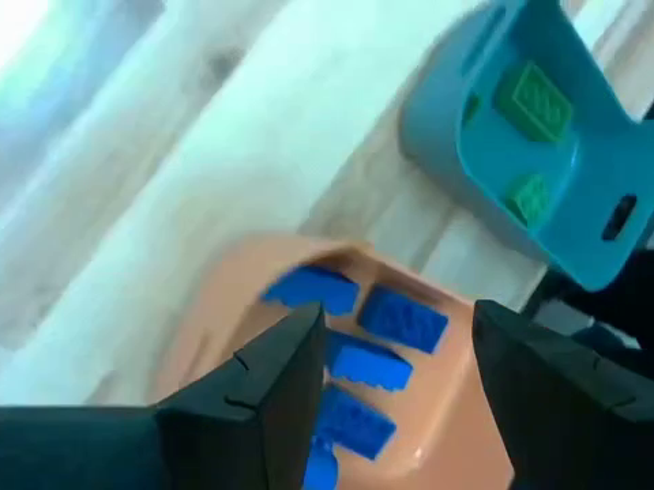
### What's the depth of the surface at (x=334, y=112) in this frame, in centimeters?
Close to 27.9 cm.

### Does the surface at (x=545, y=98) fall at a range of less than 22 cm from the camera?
No

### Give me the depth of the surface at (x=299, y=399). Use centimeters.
Somewhere near 8.1 cm.

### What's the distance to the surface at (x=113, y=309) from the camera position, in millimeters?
Close to 249 mm.

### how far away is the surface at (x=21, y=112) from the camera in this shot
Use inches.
About 8.4 in from the camera.

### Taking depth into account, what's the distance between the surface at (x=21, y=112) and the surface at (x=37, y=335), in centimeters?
Approximately 11.1 cm.

